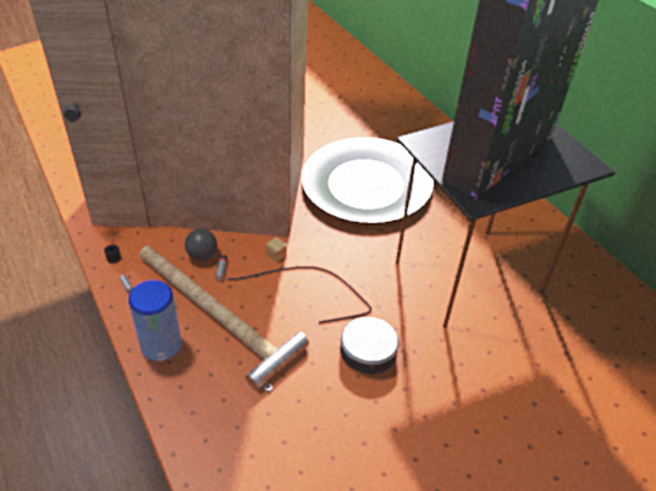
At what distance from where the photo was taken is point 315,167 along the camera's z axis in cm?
135.5

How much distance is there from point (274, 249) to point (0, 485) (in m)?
1.041

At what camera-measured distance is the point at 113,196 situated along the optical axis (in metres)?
1.188

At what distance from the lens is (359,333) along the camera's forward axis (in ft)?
3.478

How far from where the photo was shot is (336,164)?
137.6 cm

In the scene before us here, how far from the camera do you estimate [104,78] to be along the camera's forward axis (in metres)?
1.015

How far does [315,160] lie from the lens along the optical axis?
4.483ft

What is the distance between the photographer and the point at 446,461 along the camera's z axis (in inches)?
37.97

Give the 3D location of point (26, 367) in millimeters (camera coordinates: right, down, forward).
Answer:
(-856, 350, 1880)

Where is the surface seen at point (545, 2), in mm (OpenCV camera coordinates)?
(223, -256, 781)

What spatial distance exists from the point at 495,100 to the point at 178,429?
1.964 feet

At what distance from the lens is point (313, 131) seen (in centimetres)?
145.8

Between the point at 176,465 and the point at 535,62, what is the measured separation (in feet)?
2.223

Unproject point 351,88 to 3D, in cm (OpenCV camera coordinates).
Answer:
(4.6, -34.7, 157.0)

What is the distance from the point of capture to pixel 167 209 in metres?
1.217

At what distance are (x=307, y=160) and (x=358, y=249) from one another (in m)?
0.257
